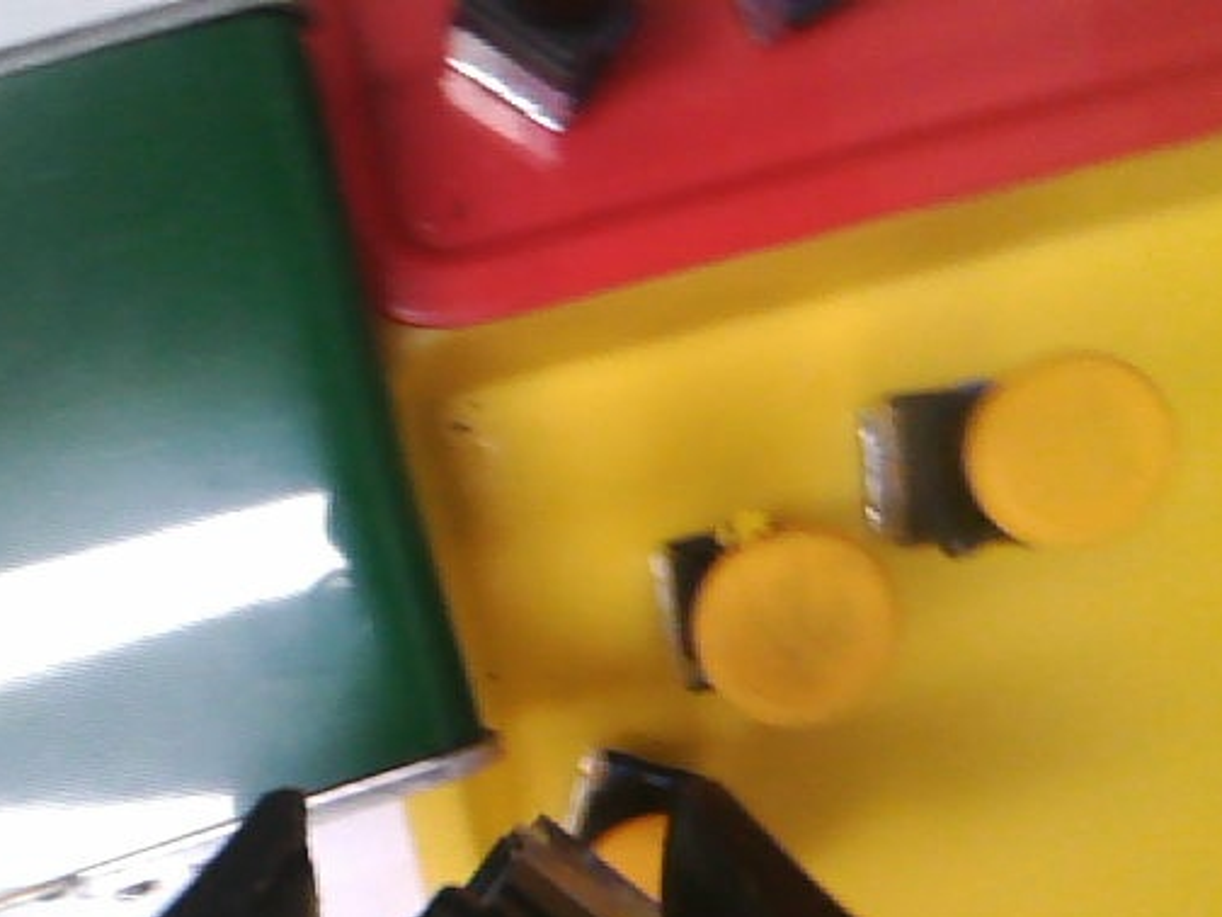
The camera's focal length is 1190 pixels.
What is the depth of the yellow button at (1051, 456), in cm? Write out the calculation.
True span ≈ 3.9 cm
Edge pixels: (970, 484), (1170, 417)
Apparent span = √((1170 − 970)² + (484 − 417)²) = 211 px
Distance = focal length × true span ÷ apparent span = 1190 × 3.9 ÷ 211 = 22.0 cm
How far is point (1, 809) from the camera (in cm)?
22.5
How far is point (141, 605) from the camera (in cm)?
22.5
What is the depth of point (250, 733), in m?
0.226
